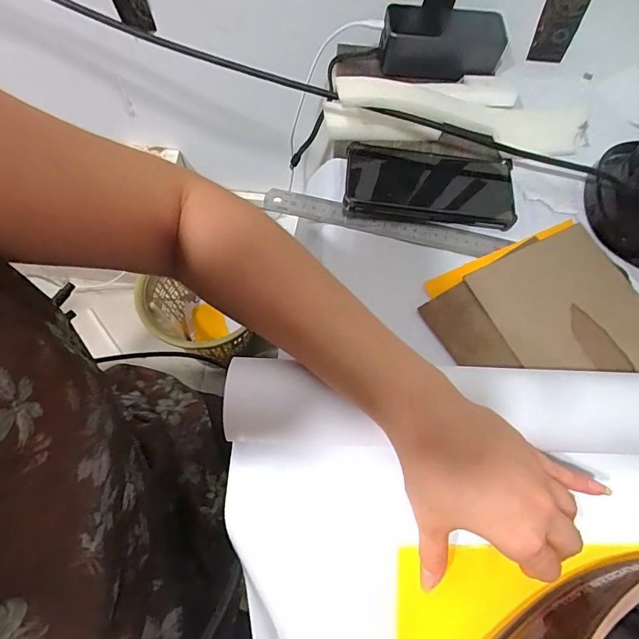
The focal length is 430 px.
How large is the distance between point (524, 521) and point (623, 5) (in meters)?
0.523

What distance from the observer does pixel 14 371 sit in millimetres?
200

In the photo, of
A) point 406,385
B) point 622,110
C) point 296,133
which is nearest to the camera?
point 406,385

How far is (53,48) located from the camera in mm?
587

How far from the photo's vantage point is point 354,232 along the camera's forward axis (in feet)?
1.356

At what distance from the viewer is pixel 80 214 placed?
263mm

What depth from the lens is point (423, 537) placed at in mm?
278

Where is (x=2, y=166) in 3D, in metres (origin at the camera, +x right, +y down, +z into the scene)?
(-0.171, -0.083, 0.234)

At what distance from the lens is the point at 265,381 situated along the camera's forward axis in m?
0.301

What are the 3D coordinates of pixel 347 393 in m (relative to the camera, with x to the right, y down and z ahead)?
(0.017, 0.046, 0.266)

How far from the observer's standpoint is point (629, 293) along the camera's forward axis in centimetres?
40.0

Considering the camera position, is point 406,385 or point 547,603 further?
point 547,603

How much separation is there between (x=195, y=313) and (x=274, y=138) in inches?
21.52

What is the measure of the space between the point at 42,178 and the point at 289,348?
17.6 centimetres

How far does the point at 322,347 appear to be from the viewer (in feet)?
0.859

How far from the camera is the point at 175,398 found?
47.0 cm

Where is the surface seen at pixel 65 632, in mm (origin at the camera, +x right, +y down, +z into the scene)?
(-109, 134, 186)

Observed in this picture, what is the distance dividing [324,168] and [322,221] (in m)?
0.086

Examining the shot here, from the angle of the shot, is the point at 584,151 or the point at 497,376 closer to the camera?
the point at 497,376

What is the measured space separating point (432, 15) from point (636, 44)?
0.226 meters

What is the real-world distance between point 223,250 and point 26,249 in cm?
12.1

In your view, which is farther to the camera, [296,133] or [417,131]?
[296,133]

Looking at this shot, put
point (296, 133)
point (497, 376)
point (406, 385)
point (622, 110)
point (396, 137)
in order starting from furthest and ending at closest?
point (296, 133) → point (622, 110) → point (396, 137) → point (497, 376) → point (406, 385)
